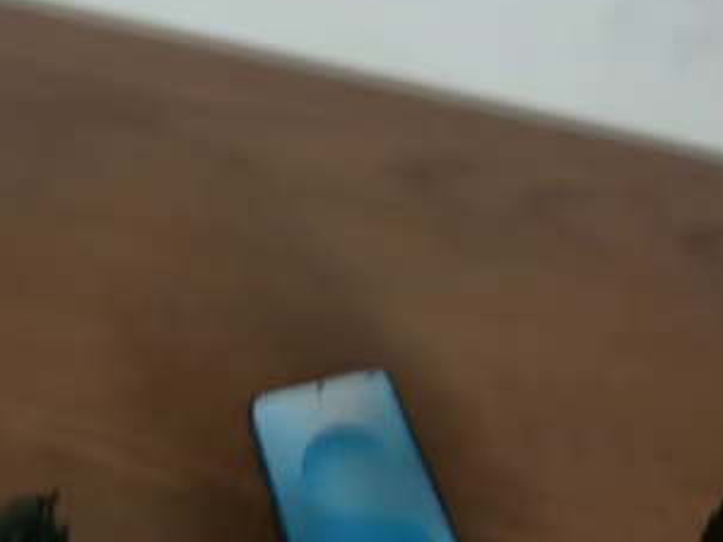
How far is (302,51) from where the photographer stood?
0.60 m

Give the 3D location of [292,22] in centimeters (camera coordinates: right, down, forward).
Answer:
(-5.1, -18.4, 58.2)

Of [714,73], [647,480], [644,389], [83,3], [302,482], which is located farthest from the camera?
[83,3]

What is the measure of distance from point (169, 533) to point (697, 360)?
0.31 metres

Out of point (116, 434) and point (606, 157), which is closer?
point (116, 434)

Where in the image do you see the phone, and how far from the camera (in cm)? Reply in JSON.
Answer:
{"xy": [372, 540], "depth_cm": 35.4}

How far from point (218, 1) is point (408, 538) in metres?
0.41

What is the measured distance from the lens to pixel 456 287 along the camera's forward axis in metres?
0.47

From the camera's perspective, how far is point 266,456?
1.234 feet

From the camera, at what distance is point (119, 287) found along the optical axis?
443mm

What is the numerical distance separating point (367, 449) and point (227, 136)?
25.3 centimetres

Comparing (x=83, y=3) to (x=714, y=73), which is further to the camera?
(x=83, y=3)

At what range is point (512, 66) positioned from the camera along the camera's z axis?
1.880 feet

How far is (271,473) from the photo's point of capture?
1.217 ft

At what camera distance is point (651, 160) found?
0.57 m

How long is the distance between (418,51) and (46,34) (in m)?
0.28

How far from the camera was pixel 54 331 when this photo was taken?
419 millimetres

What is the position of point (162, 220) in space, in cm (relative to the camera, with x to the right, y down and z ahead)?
(-12.0, -3.1, 48.0)
